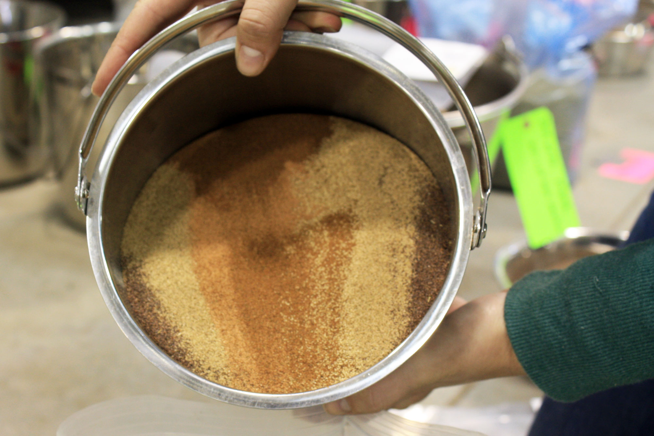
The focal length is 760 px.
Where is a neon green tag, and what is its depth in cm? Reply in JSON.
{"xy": [538, 175], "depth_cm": 70.2}
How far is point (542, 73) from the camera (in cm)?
80.3
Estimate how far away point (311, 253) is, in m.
0.46
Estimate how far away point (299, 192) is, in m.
0.48
